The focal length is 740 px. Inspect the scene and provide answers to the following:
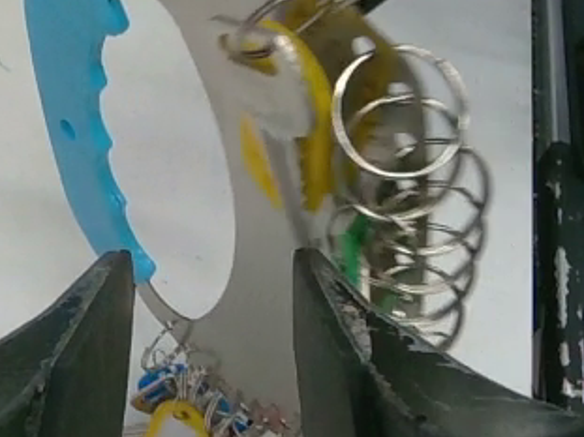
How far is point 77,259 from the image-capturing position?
1.105 feet

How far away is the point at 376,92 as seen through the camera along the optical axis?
118mm

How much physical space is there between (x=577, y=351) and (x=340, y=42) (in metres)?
0.28

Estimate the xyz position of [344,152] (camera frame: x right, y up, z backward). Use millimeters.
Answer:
(8, 11, -121)

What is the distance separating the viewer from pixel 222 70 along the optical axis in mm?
122

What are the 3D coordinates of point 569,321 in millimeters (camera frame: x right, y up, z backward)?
(131, -48, -365)

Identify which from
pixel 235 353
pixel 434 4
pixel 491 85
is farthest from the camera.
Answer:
pixel 434 4

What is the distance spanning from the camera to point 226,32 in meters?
0.12

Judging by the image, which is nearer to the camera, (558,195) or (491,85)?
(558,195)

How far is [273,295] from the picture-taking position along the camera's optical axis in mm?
158

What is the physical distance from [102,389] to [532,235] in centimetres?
33.0

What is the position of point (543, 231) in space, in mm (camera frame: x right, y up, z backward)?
(132, -6, -403)

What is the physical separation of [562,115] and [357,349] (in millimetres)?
397

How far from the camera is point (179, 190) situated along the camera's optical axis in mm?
370

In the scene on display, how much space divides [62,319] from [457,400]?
0.05 meters

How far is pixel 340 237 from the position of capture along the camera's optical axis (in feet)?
0.43

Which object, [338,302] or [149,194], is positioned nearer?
[338,302]

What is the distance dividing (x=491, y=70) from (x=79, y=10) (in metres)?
0.39

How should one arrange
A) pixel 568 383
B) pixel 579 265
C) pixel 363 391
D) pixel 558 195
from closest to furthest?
pixel 363 391
pixel 568 383
pixel 579 265
pixel 558 195

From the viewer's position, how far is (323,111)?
11.7 centimetres

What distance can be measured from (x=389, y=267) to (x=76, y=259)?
237mm

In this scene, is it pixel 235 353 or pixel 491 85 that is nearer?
pixel 235 353

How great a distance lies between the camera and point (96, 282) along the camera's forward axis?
0.387 ft
